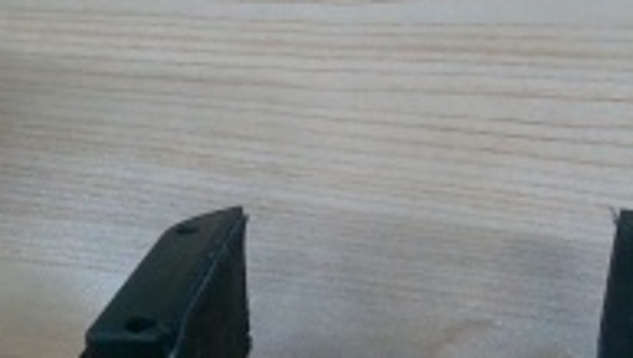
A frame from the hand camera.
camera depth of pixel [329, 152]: 5.6 inches
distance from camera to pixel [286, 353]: 4.6 inches
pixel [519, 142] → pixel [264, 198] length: 2.0 inches
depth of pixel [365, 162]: 5.5 inches
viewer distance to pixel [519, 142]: 5.5 inches
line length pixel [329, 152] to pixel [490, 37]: 1.8 inches
